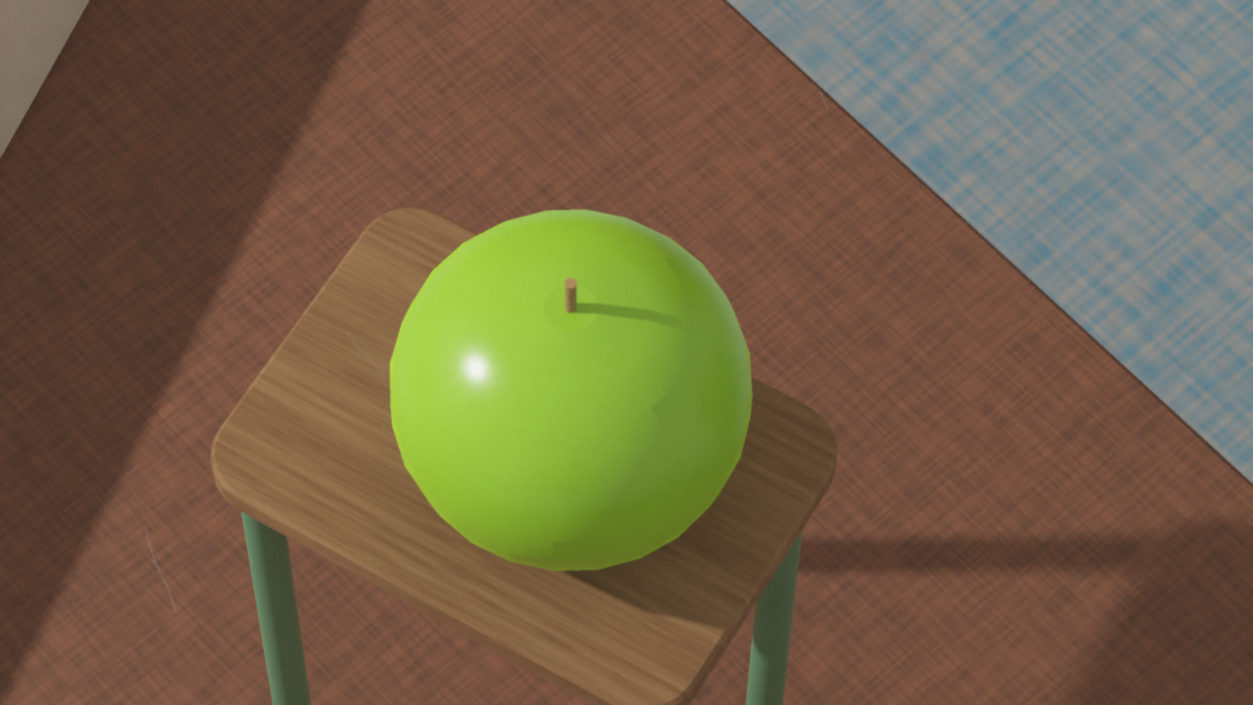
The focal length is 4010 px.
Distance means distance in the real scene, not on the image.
From point 751,345 to point 517,0 it is 128 mm.
The distance between the lens and point 46,419 is 1067 mm.
The camera is separated from point 263,624 by 939 mm.
Measured from the camera, point 751,345 is 1081 mm away.
From point 40,21 to point 46,419 it is 113 mm.
